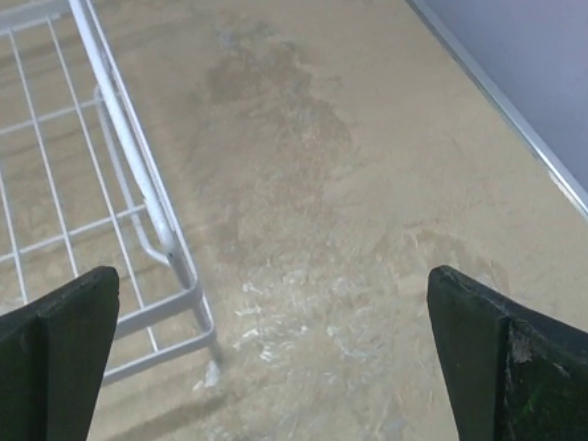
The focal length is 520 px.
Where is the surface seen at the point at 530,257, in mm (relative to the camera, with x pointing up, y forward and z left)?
(-22, 317, -143)

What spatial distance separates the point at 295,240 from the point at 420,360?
10.0 cm

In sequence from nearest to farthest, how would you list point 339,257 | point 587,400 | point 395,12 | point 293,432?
point 587,400
point 293,432
point 339,257
point 395,12

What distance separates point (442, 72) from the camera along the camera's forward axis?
1.288ft

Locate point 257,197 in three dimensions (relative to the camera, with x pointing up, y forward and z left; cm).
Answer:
(1.4, 33.4, 2.3)

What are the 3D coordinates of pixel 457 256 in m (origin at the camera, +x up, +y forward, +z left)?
(-0.022, 0.317, -0.098)

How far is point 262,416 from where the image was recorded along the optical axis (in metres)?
0.269

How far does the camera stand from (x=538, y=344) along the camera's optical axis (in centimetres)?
9.0

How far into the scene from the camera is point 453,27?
1.502 ft

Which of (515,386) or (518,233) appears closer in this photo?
(515,386)

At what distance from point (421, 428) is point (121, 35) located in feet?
1.159

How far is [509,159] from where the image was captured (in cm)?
35.3

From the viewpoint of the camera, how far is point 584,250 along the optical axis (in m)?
0.320

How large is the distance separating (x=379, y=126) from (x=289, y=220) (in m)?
0.098

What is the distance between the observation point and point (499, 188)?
0.341 m

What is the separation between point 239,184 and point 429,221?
0.123 m

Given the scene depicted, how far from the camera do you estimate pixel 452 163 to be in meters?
0.351

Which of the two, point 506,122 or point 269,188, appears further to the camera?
point 506,122

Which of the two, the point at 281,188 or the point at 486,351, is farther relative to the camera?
the point at 281,188

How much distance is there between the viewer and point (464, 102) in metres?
0.378

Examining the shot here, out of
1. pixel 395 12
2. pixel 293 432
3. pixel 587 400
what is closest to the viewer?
pixel 587 400

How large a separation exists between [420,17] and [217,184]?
0.225 metres

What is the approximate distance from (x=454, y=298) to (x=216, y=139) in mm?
257
